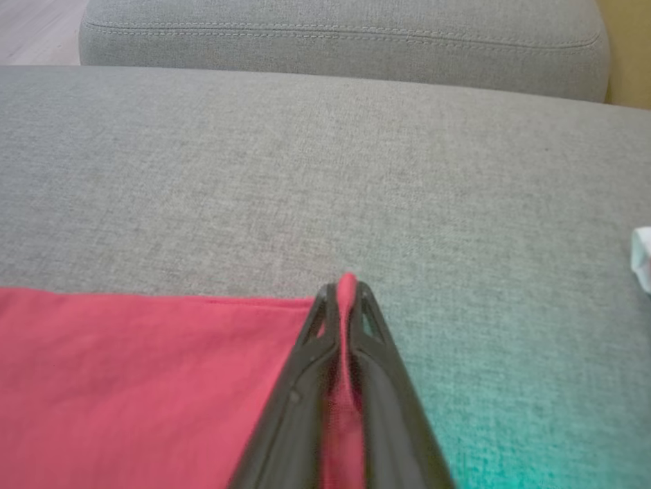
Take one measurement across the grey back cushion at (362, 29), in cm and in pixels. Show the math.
Actual size ≈ 49.3 cm
Endpoints: (87, 9), (609, 47)
Apparent size = √((609 − 87)² + (47 − 9)²) = 523 px
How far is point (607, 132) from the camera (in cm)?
16.6
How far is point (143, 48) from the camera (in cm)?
30.6
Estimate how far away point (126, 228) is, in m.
0.124
